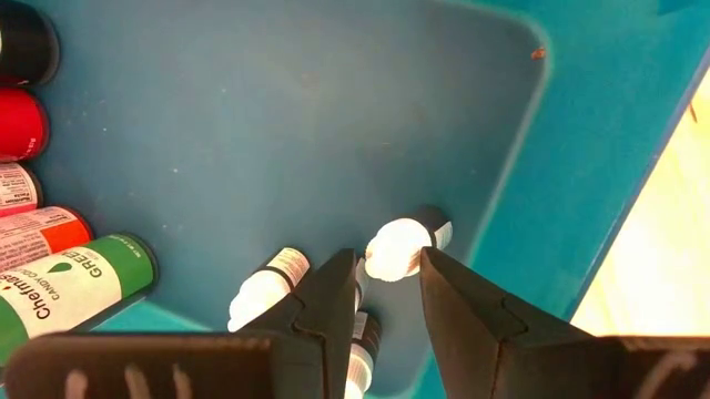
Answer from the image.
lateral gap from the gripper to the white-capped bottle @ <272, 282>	Left 40 mm.
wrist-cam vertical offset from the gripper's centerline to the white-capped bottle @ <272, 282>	Down 15 mm.
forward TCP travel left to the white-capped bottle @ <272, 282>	14 mm.
